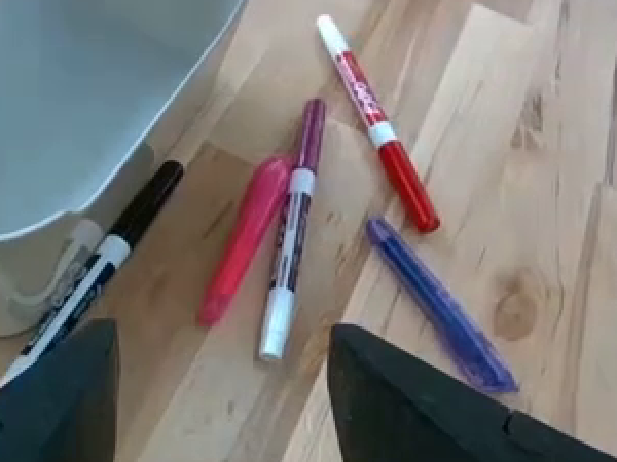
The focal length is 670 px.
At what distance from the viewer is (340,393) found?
0.103m

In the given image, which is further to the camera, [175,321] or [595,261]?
[595,261]

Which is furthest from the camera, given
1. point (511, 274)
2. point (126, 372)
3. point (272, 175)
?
point (511, 274)

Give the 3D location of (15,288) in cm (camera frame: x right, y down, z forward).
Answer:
(-9.3, 1.8, 19.8)

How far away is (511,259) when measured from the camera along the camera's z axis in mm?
357

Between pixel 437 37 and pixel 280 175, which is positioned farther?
pixel 437 37

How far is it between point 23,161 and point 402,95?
223mm

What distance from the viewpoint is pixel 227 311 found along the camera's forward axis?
285 millimetres

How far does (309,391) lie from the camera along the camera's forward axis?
0.276 m

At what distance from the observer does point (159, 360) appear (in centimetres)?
26.1

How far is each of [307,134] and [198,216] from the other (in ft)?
0.236

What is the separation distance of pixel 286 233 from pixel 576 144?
21.9 cm

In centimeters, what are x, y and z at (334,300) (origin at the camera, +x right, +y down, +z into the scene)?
(1.0, 3.1, 30.7)

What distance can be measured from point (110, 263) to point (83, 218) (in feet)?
0.200

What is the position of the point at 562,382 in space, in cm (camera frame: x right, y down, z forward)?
(11.0, 6.8, 32.2)

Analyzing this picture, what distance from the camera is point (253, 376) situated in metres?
0.271

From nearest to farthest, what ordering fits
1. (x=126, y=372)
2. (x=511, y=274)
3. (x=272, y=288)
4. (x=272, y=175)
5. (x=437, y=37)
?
(x=126, y=372) → (x=272, y=288) → (x=272, y=175) → (x=511, y=274) → (x=437, y=37)

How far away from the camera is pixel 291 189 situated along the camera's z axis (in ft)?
1.028

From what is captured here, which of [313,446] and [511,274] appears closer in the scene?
[313,446]

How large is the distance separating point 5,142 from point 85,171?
40mm

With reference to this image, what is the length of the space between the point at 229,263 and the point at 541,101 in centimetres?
25.6

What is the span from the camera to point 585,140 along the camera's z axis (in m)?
0.435

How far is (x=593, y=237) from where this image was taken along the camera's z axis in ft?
1.268
